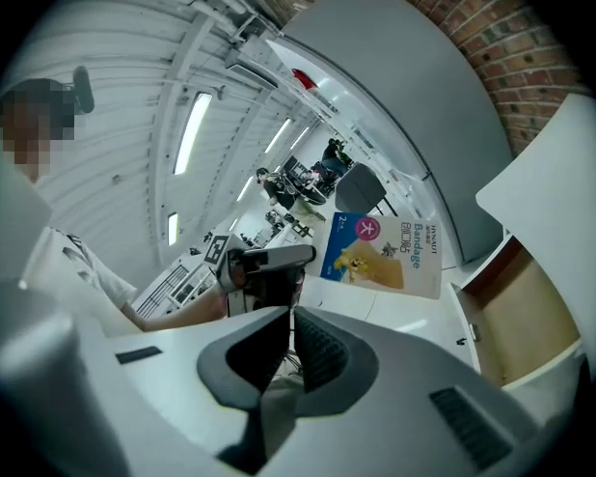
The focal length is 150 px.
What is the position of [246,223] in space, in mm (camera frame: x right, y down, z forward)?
(-1638, -475, 4466)

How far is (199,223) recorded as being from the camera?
155.98 inches

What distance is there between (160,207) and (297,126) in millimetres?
4302

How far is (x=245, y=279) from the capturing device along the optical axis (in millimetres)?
208

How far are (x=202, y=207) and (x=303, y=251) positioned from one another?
4.562 metres

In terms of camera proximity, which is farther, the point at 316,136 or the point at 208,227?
the point at 208,227

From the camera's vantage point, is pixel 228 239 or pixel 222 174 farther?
pixel 222 174

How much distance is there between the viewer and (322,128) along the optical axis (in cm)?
389.6

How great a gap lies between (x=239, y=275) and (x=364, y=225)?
0.600ft

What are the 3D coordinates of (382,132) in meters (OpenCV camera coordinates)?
(0.366, -0.453, 0.497)

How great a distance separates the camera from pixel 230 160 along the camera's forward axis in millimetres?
3152

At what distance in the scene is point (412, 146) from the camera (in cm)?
42.1

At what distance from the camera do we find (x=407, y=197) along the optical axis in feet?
3.258

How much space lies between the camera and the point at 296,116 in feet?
12.311

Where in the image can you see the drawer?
(519, 313)

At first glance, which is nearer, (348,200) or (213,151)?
(348,200)

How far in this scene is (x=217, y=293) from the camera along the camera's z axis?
21.4 cm

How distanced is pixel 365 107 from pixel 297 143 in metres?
4.621
